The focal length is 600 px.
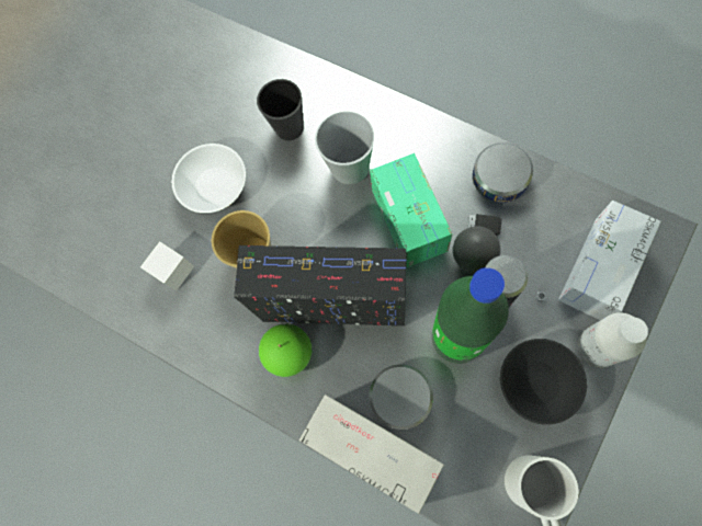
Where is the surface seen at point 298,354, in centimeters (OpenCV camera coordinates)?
(-6.9, 12.2, 79.4)

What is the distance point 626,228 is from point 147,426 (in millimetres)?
1210

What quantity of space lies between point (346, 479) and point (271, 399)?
2.207ft

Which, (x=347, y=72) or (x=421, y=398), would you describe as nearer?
(x=421, y=398)

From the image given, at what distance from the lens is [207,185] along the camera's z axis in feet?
3.070

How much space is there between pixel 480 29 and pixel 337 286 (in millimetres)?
1310

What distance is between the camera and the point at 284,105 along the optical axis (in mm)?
939

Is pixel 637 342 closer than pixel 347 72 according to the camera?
Yes

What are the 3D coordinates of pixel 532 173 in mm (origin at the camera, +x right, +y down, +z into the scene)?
(264, -130, 867)

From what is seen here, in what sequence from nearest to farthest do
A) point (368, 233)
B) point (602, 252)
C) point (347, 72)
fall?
point (602, 252) < point (368, 233) < point (347, 72)

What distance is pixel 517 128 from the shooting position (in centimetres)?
164.0

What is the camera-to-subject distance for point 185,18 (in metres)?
1.035

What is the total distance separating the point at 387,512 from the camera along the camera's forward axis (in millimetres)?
1392

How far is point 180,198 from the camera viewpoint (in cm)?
90.4

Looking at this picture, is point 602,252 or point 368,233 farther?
point 368,233

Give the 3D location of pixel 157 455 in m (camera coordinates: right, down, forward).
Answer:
(-0.477, 0.474, 1.471)

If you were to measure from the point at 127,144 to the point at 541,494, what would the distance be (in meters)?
0.810

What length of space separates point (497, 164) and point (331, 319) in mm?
330

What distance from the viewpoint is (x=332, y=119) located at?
86.0 centimetres

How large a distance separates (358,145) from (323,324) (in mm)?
281

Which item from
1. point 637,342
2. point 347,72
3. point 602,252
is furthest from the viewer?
point 347,72

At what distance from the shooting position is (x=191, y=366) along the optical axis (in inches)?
33.89

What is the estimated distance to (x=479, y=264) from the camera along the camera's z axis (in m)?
0.814
